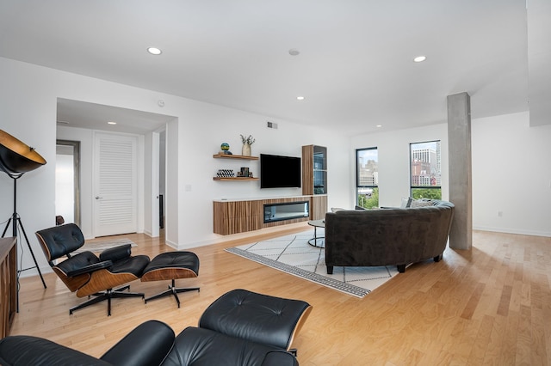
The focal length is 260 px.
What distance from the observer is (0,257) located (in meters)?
1.67

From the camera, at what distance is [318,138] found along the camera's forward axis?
24.4ft

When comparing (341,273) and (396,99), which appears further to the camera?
(396,99)

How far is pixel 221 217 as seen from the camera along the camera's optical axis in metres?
4.83

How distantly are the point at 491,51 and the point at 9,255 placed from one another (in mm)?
5320

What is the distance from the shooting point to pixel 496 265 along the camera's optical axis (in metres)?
3.63

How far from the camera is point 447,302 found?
2564 mm

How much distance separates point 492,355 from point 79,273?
10.6 feet

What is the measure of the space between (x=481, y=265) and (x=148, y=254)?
504 cm

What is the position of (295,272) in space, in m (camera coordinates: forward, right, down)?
(3.44, 0.27, 1.18)

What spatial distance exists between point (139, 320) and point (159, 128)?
4.19 metres

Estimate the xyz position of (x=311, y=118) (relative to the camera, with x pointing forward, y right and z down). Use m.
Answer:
(6.27, 0.86, -1.56)

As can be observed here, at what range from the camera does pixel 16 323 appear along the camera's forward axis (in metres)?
2.26

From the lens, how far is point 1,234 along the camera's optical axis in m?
3.22

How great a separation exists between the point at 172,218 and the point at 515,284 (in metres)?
5.02

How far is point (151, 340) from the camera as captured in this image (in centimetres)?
115

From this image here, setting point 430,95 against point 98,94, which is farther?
point 430,95

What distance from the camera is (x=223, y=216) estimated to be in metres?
4.82

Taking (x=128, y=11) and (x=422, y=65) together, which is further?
(x=422, y=65)

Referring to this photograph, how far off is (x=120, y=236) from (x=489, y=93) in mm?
7647

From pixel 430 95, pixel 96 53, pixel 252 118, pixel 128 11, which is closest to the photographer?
pixel 128 11

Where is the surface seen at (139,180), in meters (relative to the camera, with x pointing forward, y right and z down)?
(6.14, -3.19, -0.05)

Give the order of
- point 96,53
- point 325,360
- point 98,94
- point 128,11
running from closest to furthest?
point 325,360
point 128,11
point 96,53
point 98,94
